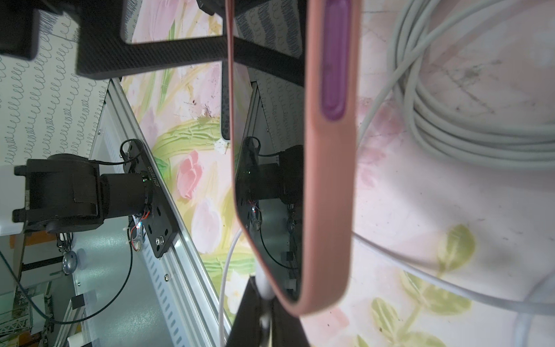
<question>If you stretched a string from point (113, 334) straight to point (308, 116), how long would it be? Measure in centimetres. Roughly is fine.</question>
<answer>Around 64 centimetres</answer>
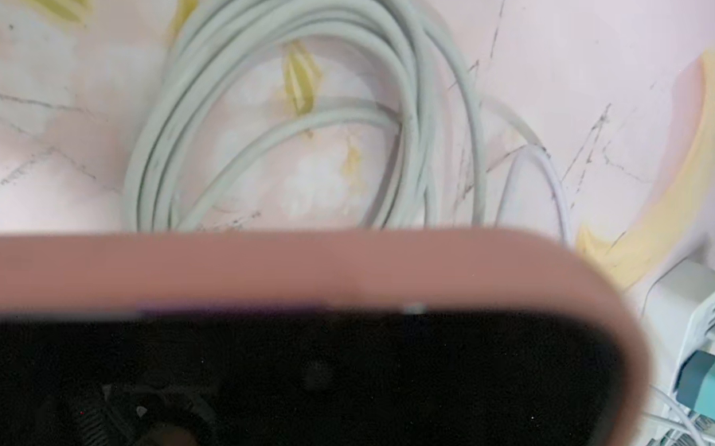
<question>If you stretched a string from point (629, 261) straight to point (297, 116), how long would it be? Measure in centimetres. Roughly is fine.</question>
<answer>Around 30 centimetres</answer>
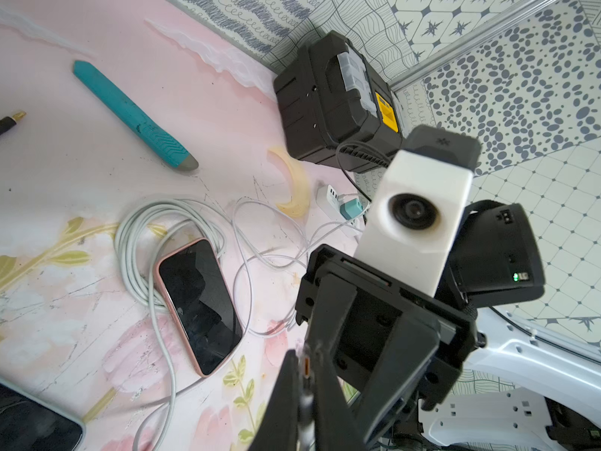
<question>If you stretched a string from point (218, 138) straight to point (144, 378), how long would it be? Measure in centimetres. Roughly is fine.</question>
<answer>Around 33 centimetres</answer>
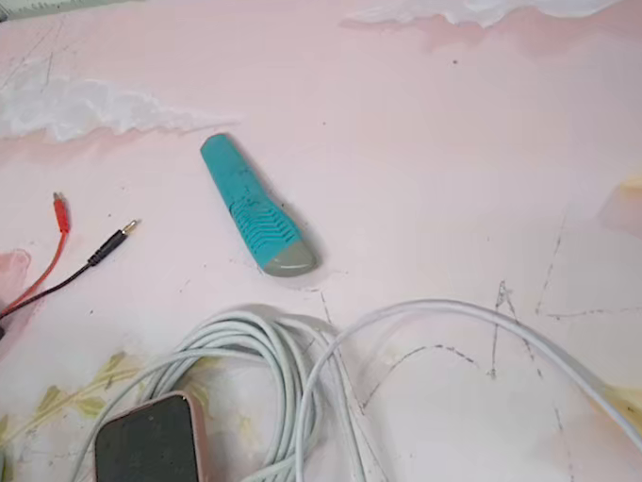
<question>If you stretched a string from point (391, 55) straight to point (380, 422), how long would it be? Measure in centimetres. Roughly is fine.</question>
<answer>Around 25 centimetres</answer>
